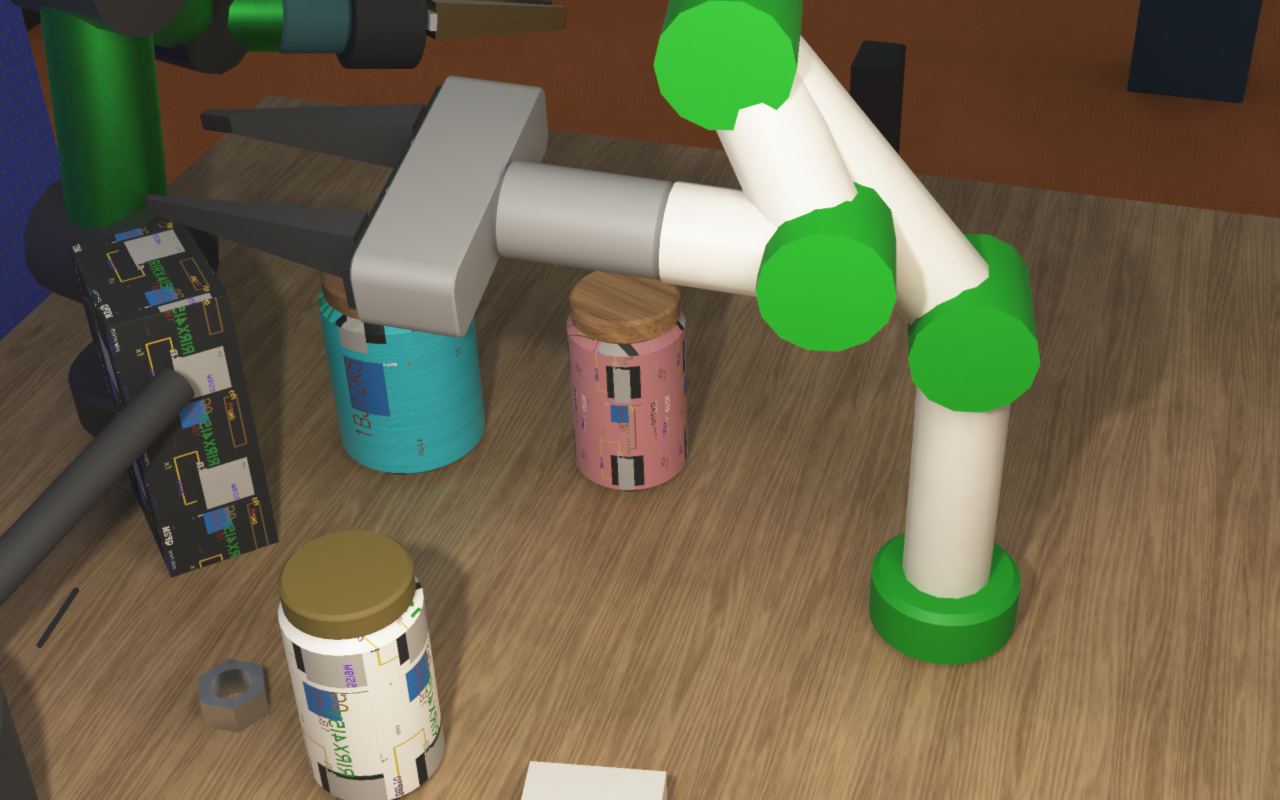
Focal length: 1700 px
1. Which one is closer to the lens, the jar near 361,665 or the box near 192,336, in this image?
the jar
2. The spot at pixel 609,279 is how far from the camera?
96.2 centimeters
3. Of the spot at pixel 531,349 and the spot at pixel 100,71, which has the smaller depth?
the spot at pixel 100,71
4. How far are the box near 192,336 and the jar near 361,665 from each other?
22.0 centimeters
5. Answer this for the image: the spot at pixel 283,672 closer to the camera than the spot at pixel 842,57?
yes
